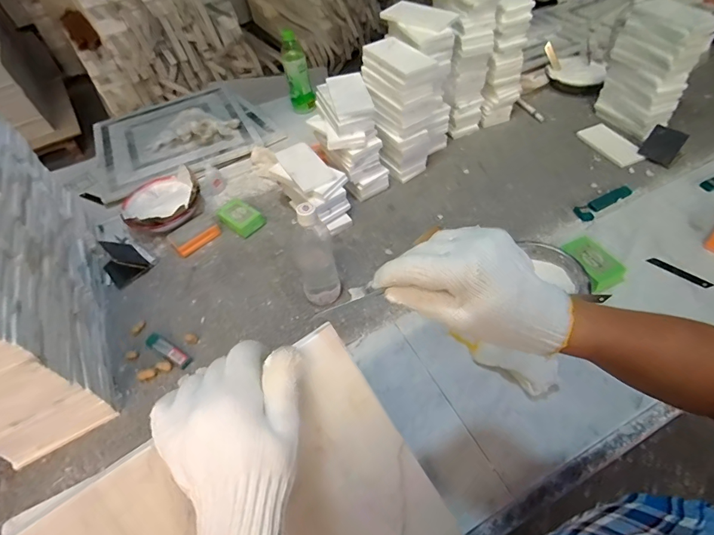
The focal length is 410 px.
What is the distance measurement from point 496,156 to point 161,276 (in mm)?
808

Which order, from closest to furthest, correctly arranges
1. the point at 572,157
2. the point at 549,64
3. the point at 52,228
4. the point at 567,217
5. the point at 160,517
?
the point at 160,517, the point at 52,228, the point at 567,217, the point at 572,157, the point at 549,64

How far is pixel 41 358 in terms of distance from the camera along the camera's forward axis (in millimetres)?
520

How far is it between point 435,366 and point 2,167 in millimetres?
729

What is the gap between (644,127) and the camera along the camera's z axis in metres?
0.983

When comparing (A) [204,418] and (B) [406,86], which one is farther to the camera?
(B) [406,86]

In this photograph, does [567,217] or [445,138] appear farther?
[445,138]

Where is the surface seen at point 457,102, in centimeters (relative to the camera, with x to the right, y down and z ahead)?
(25.1, -40.8, 99.9)

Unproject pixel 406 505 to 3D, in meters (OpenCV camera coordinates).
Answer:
(0.051, 0.241, 0.411)

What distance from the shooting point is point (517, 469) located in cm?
53.2

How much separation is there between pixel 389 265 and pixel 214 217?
0.703 m

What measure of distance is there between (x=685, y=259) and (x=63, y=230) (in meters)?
1.169

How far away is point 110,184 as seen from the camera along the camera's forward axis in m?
1.020

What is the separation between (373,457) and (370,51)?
0.770 metres

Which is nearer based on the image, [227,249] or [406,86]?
[406,86]

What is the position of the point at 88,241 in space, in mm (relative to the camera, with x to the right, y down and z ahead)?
(-550, -54, 853)

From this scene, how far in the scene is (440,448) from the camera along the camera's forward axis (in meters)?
0.567

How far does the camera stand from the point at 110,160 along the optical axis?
1.083 m

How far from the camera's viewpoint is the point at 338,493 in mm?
380

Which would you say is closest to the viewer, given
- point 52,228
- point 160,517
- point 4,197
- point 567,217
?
point 160,517

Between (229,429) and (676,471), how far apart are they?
1587 mm

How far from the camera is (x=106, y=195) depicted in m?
1.003

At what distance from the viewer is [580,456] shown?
1.778 ft
